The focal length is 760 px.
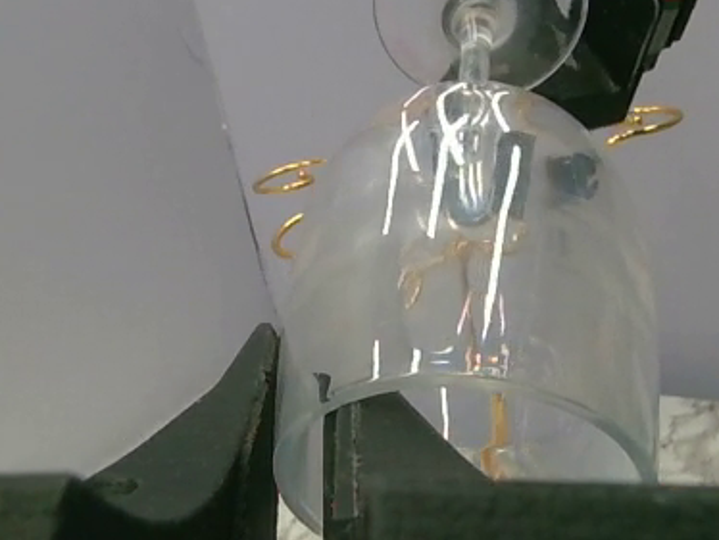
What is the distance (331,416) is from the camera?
9.8 centimetres

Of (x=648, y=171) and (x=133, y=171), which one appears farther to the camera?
(x=133, y=171)

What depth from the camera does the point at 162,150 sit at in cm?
89.6

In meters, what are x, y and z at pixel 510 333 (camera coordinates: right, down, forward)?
(0.023, 0.010, 0.115)

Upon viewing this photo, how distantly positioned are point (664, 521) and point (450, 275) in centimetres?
8.8

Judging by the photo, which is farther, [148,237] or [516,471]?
[148,237]

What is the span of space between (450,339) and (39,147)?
744 mm

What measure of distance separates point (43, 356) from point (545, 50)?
68.4 cm

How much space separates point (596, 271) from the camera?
131 mm

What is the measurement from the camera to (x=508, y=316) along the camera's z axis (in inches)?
4.59

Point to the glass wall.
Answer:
[477, 262]

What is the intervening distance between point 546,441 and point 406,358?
40 millimetres

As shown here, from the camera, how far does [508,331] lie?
115 millimetres

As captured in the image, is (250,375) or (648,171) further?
(648,171)

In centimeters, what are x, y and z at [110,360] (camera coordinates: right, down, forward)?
(-28.1, 10.1, 84.6)

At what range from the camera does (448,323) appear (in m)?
0.115

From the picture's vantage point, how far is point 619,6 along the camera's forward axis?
27.3 cm

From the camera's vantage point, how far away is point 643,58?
0.273 meters
